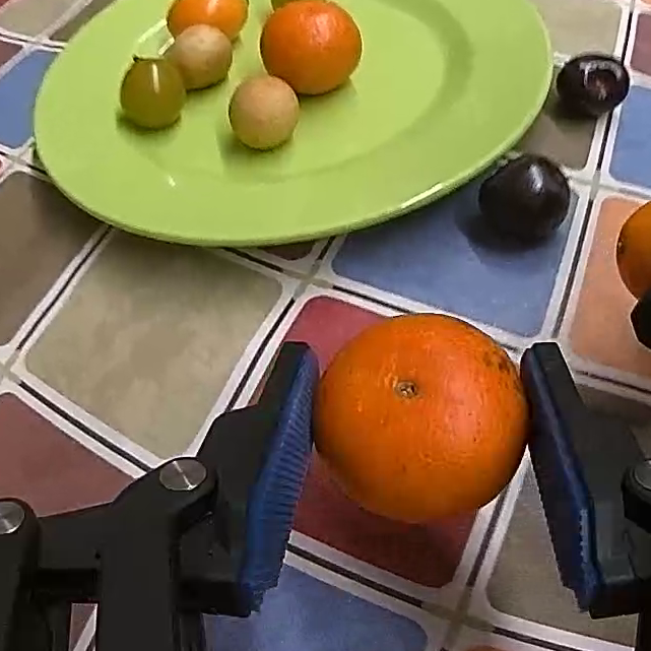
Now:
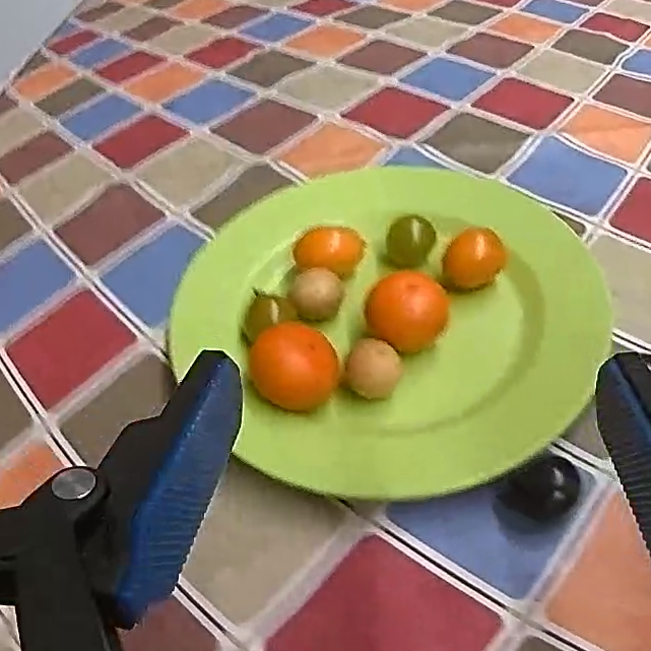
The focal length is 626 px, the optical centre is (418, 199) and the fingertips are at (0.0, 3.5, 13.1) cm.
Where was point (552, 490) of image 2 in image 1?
[528, 194]
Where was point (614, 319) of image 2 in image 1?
[549, 37]
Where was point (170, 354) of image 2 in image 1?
[38, 166]
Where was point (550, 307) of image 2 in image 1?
[472, 29]
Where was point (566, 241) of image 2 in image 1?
out of view
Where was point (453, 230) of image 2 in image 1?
out of view
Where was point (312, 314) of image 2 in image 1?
[198, 79]
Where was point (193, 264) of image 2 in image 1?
[51, 69]
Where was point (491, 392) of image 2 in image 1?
[422, 116]
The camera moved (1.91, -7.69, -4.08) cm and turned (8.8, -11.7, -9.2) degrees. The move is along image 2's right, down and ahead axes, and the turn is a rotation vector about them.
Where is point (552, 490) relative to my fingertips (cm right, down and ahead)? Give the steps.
In image 1: (528, 194)
Lens distortion: too large to triangulate
Depth by eye ≈ 21.7 cm
Right of the camera ≈ 5.1 cm
Down from the camera ≈ 11.1 cm
From the fingertips = (right, down, depth) - fingertips = (5.1, 11.1, 21.7) - (0.0, 3.5, 13.1) = (5.1, 7.6, 8.6) cm
Would closing now pinch that exact spot? no
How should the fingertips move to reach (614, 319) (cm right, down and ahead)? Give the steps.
In image 1: (549, 37)
Lens distortion: small
Without the rotation = (549, 37) rotated by (-8.8, 11.7, 9.2) degrees = (703, 163)
Shift in y = 163 - 319 = -156 px
Pixels from centre = 163 - 199 = -36 px
Depth = (focal length * move down - pixels from centre * move ahead) / shift = (626 * (-7.69) - (-36) * (-4.08)) / (-156) = (-4813.94 - 146.88) / (-156) = -4960.82 / (-156) = 31.8 cm
Right of the camera ≈ 10.5 cm
Down from the camera ≈ 6.4 cm
From the fingertips = (right, down, depth) - fingertips = (10.5, 6.4, 31.8) - (0.0, 3.5, 13.1) = (10.5, 2.9, 18.7) cm
Would closing now pinch that exact spot? no
